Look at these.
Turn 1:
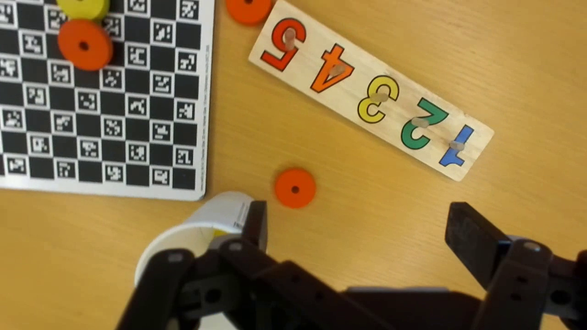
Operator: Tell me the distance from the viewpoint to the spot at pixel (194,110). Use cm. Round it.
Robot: 29
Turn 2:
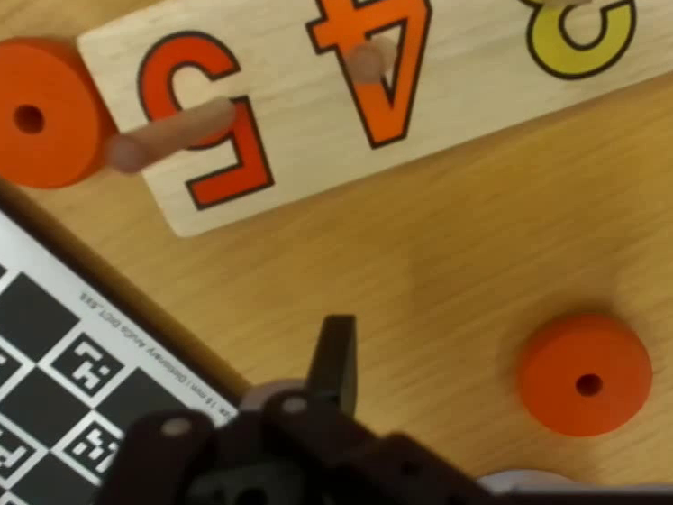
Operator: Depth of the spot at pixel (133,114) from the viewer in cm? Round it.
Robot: 16
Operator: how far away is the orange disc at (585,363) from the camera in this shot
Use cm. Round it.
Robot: 18
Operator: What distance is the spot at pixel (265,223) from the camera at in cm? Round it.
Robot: 18
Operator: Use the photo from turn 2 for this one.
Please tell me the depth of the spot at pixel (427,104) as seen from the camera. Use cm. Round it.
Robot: 15
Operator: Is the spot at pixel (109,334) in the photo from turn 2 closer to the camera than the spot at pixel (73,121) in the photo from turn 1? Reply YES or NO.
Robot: YES
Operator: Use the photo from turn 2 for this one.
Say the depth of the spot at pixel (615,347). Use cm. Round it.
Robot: 17
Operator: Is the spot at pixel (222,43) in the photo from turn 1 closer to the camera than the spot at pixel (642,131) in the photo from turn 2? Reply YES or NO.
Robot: NO
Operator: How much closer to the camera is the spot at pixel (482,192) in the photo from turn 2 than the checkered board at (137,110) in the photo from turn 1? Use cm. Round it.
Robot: 11
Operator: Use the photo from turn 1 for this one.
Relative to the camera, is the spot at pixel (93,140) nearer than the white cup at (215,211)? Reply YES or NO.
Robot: NO
